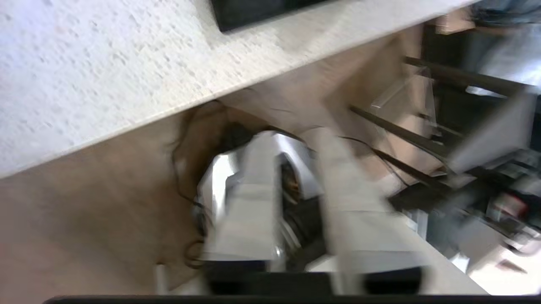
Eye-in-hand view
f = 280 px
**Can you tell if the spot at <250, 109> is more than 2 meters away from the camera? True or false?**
False

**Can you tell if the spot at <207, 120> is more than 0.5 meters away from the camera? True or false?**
True

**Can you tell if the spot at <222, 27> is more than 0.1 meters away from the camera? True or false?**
True

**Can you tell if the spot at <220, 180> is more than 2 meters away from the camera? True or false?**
False

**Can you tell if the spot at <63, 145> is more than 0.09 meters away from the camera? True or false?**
True

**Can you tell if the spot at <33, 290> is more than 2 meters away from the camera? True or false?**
False

